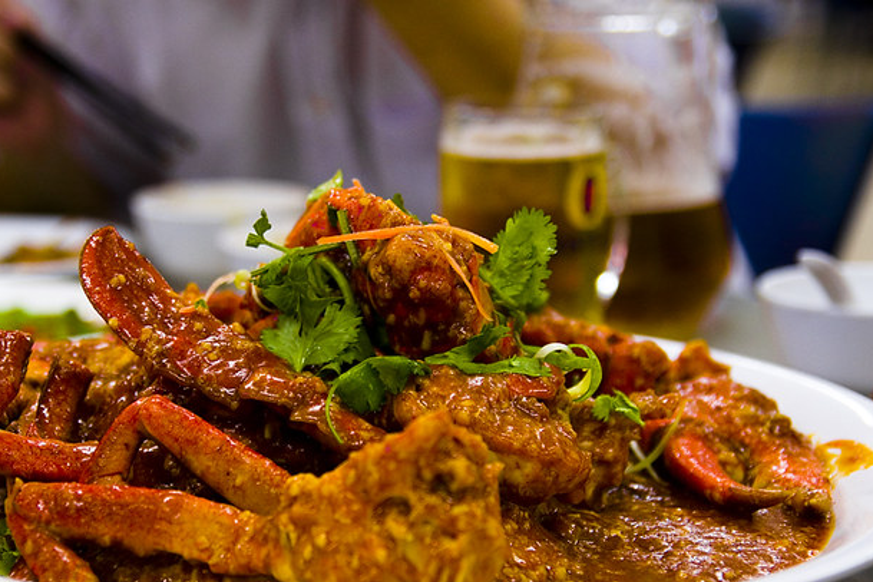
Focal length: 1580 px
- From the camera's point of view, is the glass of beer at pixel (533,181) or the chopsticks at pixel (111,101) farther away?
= chopsticks
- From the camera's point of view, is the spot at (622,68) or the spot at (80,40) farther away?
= spot at (80,40)
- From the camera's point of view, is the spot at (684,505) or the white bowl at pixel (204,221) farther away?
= white bowl at pixel (204,221)
